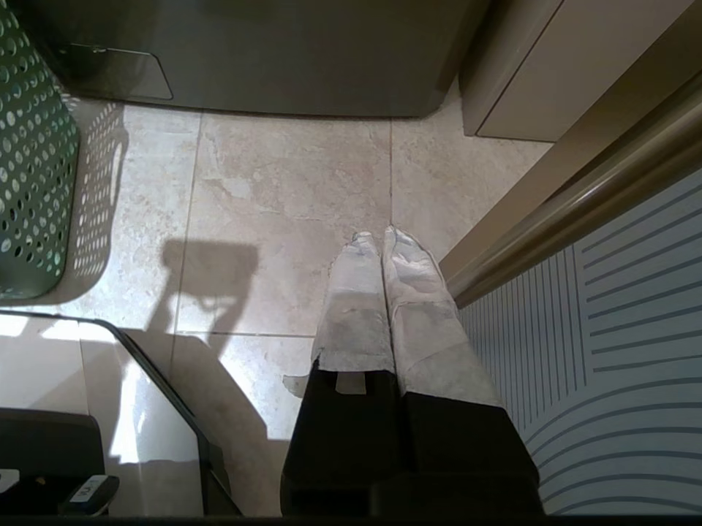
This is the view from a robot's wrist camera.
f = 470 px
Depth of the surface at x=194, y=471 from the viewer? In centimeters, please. 44.9 centimeters
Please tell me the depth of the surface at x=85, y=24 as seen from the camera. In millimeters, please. 627 millimeters
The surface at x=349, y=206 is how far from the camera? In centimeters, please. 80.6 centimeters
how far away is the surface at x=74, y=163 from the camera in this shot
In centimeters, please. 74.9 centimeters
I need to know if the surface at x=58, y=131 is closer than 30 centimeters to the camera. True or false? False
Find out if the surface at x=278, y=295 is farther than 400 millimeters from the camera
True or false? True
